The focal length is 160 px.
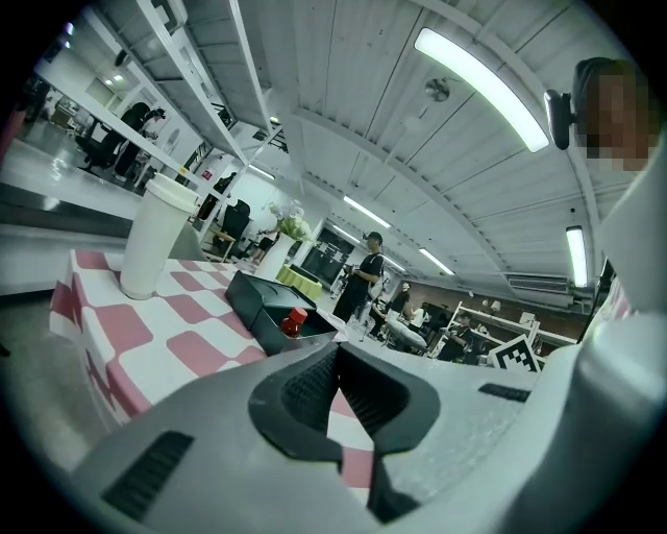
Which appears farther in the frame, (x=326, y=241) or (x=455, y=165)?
(x=326, y=241)

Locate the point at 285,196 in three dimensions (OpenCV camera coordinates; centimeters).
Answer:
(-154.0, -212.3, 451.1)

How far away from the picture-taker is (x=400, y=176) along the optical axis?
83.94 inches

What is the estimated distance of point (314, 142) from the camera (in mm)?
2695

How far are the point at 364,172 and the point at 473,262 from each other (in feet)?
10.999

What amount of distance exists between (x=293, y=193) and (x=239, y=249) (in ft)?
9.939

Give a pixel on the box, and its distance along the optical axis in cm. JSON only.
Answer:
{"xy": [262, 297], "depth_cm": 31.9}

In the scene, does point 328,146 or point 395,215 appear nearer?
point 328,146

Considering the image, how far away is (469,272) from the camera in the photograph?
11.549 feet

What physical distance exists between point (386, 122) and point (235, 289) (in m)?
2.476

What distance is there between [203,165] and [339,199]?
3.374 meters

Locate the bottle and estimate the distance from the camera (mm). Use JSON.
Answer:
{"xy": [294, 322], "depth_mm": 297}

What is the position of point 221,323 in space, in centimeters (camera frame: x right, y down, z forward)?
(-23.0, 11.8, 26.8)

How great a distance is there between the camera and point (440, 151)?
1.533m

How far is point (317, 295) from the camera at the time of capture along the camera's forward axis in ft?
6.974

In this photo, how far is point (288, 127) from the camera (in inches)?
86.58

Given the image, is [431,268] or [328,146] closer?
[328,146]

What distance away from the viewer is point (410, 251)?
4.338 metres

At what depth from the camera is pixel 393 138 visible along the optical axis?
1.778 metres
